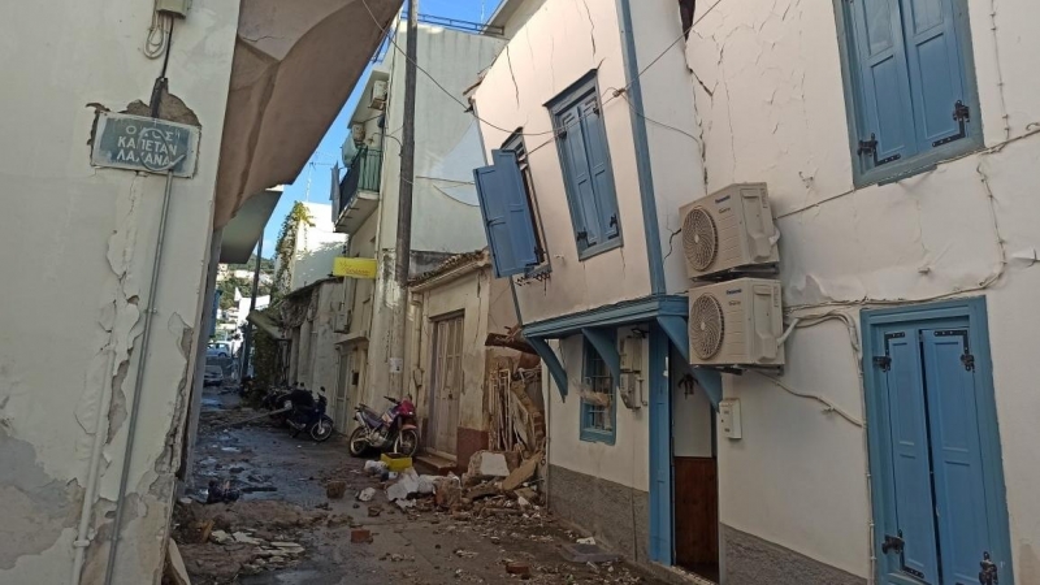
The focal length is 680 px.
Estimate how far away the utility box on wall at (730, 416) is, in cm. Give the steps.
Edges: (729, 398), (731, 439)
True size ~ 31.1 cm
Apparent size = sqrt((731 - 729)**2 + (439 - 398)**2) = 41 px
Depth = focal length * true size / apparent size = 680 * 31.1 / 41 = 515.8 cm
